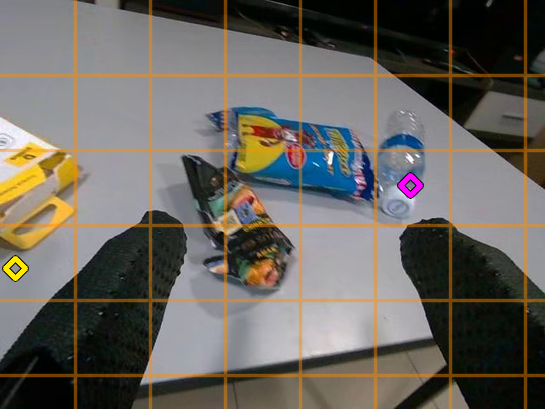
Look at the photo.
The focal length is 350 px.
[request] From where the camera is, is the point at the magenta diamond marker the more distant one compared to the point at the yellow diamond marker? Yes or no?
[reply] yes
